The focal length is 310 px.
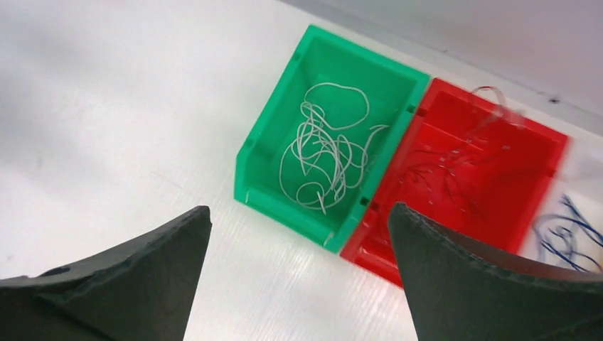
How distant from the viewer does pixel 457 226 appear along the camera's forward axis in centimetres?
32.2

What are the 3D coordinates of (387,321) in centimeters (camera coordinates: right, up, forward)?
(9.0, -15.7, 32.4)

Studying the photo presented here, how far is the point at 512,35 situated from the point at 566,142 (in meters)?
0.118

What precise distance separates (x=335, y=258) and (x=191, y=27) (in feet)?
1.113

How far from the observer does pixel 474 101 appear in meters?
0.268

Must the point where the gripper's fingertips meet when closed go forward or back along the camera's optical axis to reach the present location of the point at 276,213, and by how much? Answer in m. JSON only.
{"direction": "forward", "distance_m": 0.171}

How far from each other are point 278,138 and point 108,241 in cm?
24.5

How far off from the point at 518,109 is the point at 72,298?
1.346ft

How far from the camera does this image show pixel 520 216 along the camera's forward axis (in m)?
0.261

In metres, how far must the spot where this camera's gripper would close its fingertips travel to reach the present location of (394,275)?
0.190

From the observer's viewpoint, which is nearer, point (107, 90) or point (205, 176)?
point (205, 176)

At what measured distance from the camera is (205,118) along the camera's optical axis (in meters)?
0.376

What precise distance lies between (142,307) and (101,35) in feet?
1.482

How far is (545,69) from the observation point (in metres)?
0.316

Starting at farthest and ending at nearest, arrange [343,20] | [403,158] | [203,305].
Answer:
1. [343,20]
2. [203,305]
3. [403,158]

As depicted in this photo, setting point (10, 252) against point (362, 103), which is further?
point (10, 252)

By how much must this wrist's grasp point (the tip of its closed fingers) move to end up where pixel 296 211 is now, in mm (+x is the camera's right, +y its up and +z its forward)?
(-5, -21, 161)

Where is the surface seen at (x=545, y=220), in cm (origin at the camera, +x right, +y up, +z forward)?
(25.0, -4.9, 31.2)

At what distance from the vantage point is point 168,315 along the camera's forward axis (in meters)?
0.101

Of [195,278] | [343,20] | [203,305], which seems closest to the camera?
[195,278]

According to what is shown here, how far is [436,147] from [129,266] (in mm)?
320

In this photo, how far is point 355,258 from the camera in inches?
11.91

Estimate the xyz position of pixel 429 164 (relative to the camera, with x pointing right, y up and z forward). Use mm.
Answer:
(138, 10, 331)

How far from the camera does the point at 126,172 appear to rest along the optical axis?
37.9cm

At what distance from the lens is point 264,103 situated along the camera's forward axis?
1.214 feet

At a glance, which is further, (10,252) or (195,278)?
(10,252)

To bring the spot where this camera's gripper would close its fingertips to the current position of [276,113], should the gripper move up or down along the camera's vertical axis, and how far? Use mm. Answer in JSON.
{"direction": "up", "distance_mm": 75}
